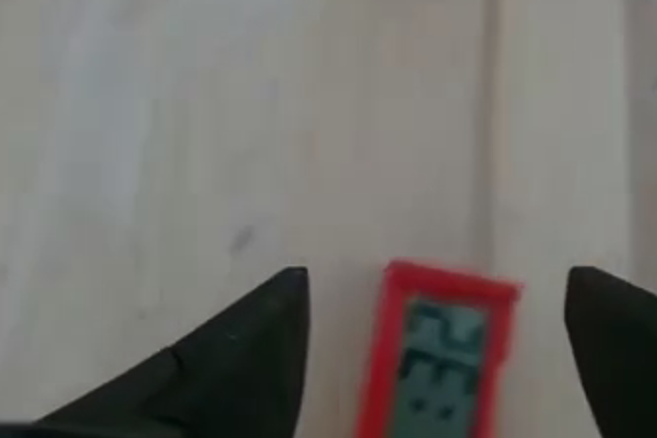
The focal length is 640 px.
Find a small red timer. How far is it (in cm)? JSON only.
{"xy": [435, 393], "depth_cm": 15.3}
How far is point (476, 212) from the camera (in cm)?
18.0
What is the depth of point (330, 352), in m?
0.17
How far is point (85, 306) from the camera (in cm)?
16.1
